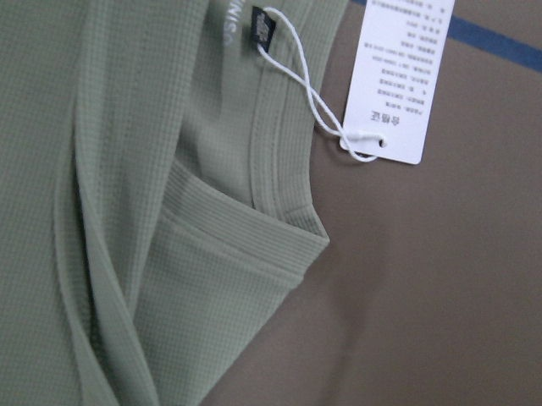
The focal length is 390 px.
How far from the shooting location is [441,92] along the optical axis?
7.15 inches

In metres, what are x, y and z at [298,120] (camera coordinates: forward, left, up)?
(0.170, -0.012, 0.035)

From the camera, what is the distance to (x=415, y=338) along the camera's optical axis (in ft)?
0.626

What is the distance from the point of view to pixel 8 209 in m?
0.153

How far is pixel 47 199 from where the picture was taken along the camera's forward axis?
0.156 metres

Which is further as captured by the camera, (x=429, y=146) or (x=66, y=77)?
(x=429, y=146)

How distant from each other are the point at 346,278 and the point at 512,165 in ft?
0.325

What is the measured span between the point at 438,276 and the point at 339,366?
6.5cm

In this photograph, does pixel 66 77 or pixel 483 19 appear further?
pixel 483 19

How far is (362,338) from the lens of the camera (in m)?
0.186

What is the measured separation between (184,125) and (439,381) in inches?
6.82

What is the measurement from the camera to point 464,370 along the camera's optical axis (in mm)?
197

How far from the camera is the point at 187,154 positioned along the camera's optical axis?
164 mm

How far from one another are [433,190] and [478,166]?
26 millimetres

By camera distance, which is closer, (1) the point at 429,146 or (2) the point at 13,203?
(2) the point at 13,203

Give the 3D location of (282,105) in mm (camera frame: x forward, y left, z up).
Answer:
(168, -4, 41)

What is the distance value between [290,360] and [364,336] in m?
0.037

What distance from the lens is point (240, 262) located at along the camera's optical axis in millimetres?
166

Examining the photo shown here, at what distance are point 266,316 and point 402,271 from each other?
0.069 metres

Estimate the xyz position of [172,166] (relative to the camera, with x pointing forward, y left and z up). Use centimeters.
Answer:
(16.4, 4.2, 1.5)

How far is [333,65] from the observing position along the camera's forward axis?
0.567 ft
